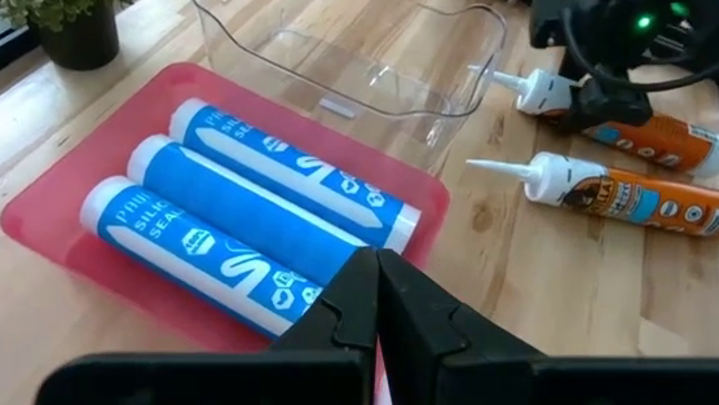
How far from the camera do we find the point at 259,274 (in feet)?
0.922

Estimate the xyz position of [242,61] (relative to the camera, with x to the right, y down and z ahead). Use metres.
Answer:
(-0.130, -0.156, 0.456)

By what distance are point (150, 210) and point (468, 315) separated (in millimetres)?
276

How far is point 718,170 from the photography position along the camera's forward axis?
18.77 inches

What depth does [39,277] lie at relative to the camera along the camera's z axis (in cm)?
29.9

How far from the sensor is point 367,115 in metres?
0.449

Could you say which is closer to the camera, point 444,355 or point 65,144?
point 444,355

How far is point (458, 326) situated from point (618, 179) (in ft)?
1.322

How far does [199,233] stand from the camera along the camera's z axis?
28.9cm

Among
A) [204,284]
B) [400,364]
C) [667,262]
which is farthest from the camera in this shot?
[667,262]

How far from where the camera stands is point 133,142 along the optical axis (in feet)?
1.082

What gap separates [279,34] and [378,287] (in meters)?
0.474

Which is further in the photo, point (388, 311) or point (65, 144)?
point (65, 144)

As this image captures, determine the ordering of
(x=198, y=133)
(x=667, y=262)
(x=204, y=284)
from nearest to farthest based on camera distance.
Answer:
(x=204, y=284), (x=198, y=133), (x=667, y=262)

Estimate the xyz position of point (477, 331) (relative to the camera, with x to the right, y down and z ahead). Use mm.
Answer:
(18, 20, 66)

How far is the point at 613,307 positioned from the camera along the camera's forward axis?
1.241 ft

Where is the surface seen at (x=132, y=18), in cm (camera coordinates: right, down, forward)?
(-25.7, -20.8, 45.9)

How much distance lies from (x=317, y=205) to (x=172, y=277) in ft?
0.380

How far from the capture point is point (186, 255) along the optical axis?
0.922 feet

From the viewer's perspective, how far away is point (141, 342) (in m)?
0.290

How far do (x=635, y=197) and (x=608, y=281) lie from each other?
0.274 ft

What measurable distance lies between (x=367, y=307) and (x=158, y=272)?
0.260 meters

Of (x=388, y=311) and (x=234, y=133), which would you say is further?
(x=234, y=133)
